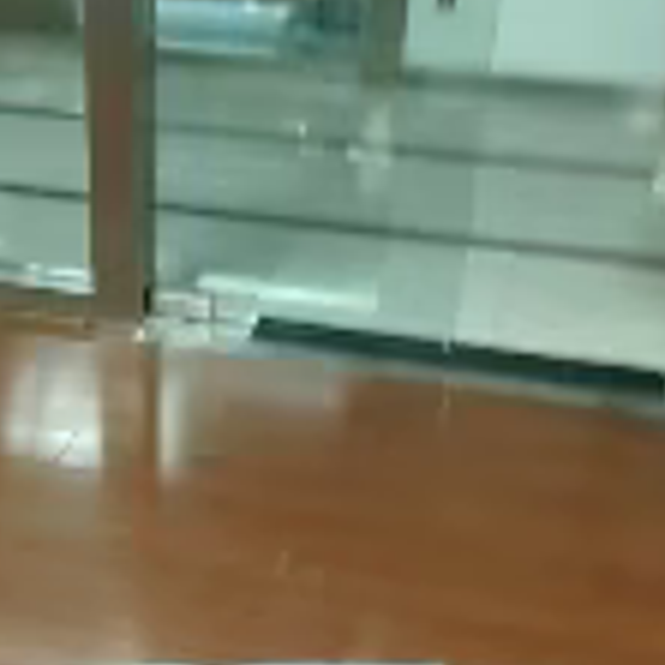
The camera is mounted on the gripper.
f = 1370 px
Question: distance camera the surface at [590, 152]
(A) 99 centimetres
(B) 26 centimetres
(C) 191 centimetres
(D) 51 centimetres
Answer: (C)

Question: What's the z-distance of the surface at [506, 92] from the camera?
(A) 91 centimetres
(B) 191 centimetres
Answer: (B)

Question: How far back from the lens is the surface at [452, 44]?
(A) 1114 centimetres
(B) 618 centimetres
(C) 190 centimetres
(D) 343 centimetres
Answer: (C)

Question: How much distance lies between the surface at [662, 194] and the surface at [140, 188], point to point?
(A) 73 centimetres
(B) 52 centimetres
(C) 26 centimetres
(D) 37 centimetres
Answer: (A)

Question: Depth reading at the surface at [662, 194]?
(A) 111 centimetres
(B) 329 centimetres
(C) 191 centimetres
(D) 566 centimetres
Answer: (C)

Question: Report the depth value at the surface at [140, 188].
(A) 210 centimetres
(B) 77 centimetres
(C) 127 centimetres
Answer: (A)

